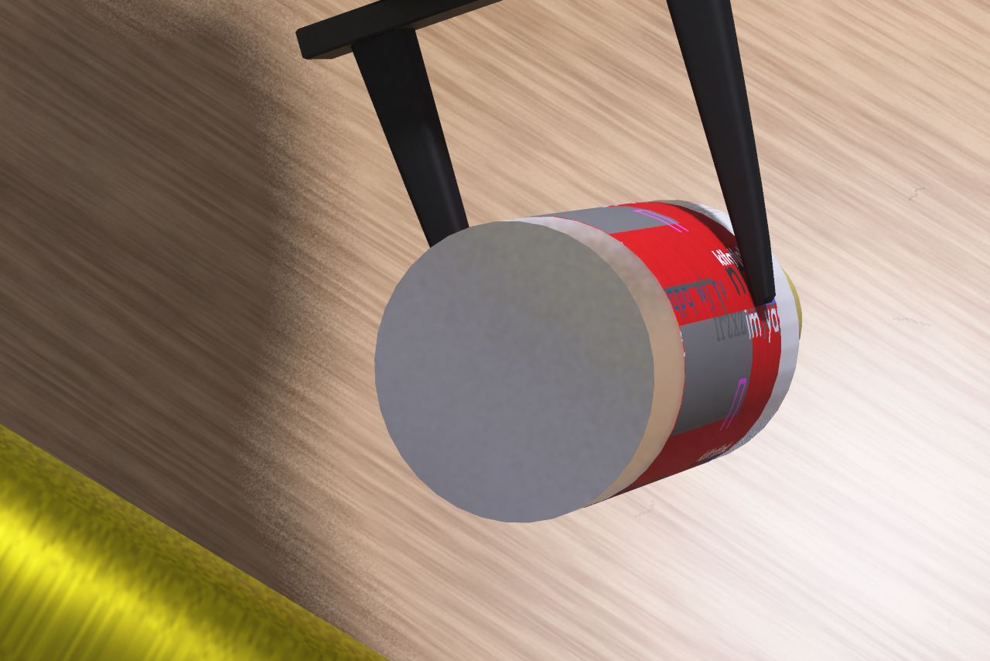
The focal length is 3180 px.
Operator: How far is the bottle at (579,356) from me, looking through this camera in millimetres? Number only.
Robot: 526
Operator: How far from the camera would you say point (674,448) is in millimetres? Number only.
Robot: 545
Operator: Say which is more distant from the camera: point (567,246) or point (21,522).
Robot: point (567,246)
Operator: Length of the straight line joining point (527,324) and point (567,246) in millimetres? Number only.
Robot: 15
